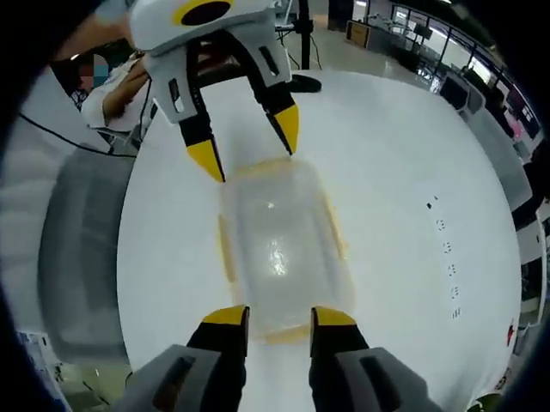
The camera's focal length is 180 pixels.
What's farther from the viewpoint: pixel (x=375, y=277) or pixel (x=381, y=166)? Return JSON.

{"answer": "pixel (x=381, y=166)"}

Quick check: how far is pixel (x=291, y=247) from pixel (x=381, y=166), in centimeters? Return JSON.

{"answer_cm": 20.7}

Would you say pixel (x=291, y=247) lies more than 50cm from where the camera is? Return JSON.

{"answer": false}

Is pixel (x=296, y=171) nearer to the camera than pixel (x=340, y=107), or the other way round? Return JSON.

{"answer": "pixel (x=296, y=171)"}

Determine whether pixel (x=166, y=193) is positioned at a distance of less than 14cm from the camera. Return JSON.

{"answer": false}

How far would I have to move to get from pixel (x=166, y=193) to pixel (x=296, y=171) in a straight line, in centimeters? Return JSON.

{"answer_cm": 22.9}

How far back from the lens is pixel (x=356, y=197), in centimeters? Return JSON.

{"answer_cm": 24.7}

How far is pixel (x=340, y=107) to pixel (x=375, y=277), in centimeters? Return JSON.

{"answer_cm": 34.4}

